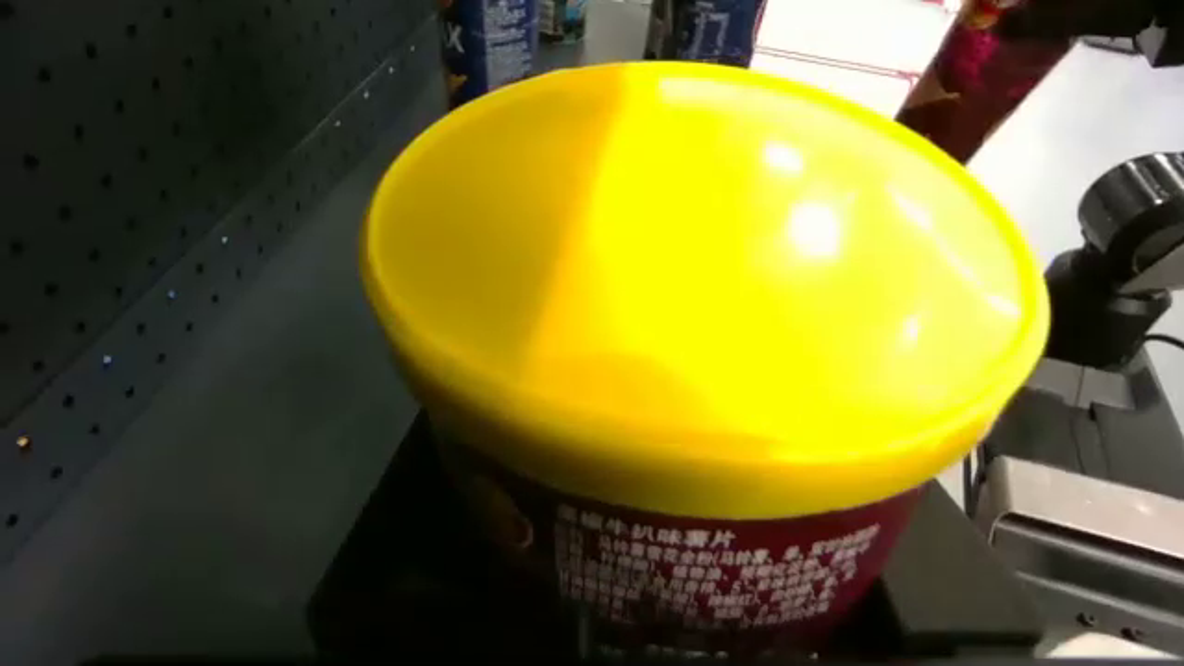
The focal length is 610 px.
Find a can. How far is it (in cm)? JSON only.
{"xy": [494, 67], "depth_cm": 40.1}
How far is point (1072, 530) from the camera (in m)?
0.404
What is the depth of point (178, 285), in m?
0.332
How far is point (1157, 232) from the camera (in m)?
0.431
